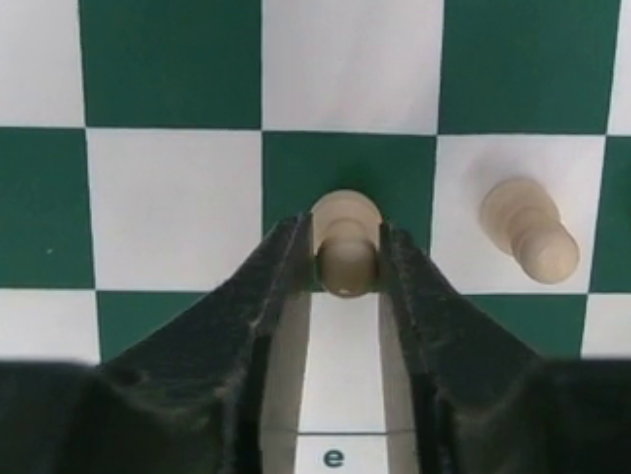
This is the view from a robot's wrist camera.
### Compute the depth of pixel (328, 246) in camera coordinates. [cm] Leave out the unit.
14.3

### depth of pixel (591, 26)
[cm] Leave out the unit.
15.0

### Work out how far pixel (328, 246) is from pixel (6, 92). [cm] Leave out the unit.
7.5

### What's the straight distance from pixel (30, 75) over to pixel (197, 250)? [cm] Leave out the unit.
5.1

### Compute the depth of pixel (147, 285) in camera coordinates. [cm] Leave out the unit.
17.3

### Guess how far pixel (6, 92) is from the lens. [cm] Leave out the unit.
15.8

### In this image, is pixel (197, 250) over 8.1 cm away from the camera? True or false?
True

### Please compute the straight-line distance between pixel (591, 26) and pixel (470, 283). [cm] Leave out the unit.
6.1

